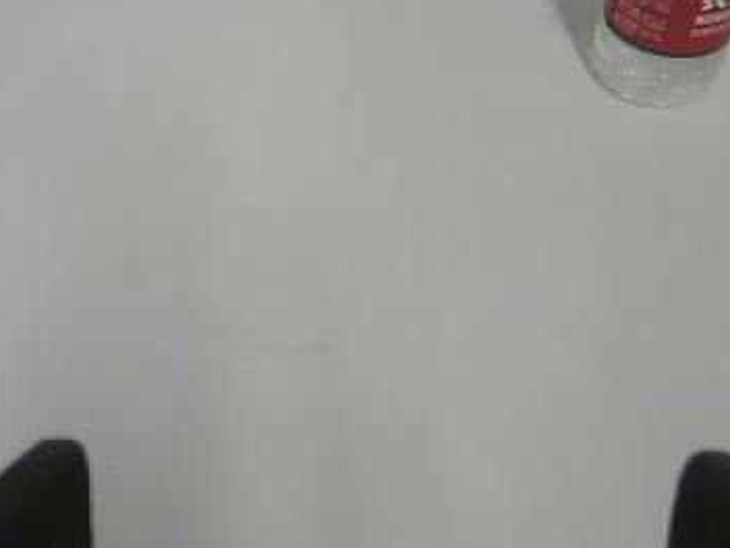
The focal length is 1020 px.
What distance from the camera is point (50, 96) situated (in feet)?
1.588

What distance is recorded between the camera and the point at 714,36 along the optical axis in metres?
0.452

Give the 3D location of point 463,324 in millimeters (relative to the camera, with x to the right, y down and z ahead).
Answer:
(39, 20, 408)

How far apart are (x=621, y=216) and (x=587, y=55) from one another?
0.110 metres

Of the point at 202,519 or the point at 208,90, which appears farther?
the point at 208,90

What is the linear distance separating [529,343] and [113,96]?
232 millimetres

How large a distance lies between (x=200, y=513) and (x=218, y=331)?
7.6cm

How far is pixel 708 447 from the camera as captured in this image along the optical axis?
1.239 ft

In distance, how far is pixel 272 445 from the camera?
37.4 cm

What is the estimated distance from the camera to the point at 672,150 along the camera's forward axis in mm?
472

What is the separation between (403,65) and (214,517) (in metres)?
0.250

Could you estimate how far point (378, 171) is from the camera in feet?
1.508

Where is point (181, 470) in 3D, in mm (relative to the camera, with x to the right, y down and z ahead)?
(-65, 69, 367)

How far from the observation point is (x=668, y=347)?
404mm

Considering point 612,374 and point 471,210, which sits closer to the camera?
point 612,374

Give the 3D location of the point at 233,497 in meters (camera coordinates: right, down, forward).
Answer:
(-0.046, 0.078, 0.361)

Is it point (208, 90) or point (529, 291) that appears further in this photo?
point (208, 90)

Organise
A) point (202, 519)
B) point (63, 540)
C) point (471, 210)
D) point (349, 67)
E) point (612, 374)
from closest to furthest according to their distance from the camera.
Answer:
point (63, 540) → point (202, 519) → point (612, 374) → point (471, 210) → point (349, 67)

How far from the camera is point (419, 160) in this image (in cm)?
46.4

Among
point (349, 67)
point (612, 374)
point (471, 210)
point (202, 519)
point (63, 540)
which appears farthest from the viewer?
point (349, 67)

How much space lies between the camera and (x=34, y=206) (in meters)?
0.441

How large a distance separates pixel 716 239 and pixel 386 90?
0.169 m

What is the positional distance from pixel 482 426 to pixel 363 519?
0.187ft
